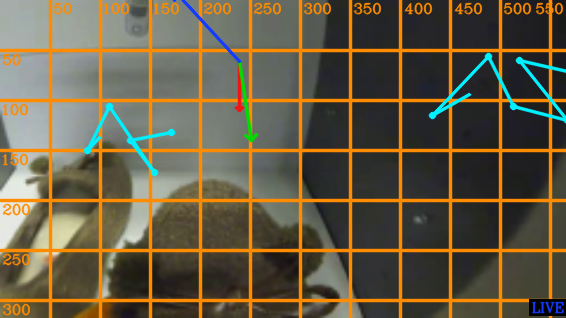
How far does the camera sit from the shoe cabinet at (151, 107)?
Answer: Approx. 34 cm.
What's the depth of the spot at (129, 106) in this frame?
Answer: Approx. 33 cm.
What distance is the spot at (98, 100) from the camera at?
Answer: Approx. 32 cm.
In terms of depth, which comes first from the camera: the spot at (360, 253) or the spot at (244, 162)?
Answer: The spot at (360, 253).
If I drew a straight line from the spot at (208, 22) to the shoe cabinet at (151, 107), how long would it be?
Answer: Approx. 11 cm.
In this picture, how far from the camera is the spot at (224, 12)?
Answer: Approx. 30 cm.
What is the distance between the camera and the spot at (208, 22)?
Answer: Approx. 30 cm.
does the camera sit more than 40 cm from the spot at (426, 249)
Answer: No.
